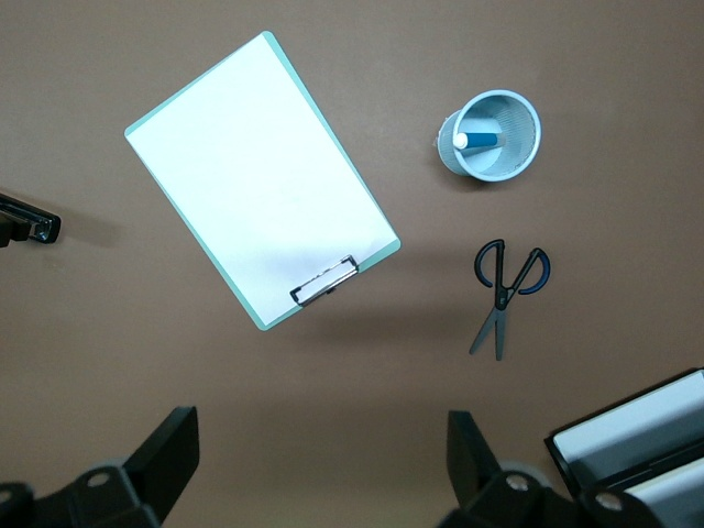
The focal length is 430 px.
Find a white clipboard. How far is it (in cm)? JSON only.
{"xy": [240, 149], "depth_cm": 52.9}
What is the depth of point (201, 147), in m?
0.529
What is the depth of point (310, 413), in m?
0.595
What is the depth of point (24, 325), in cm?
57.7
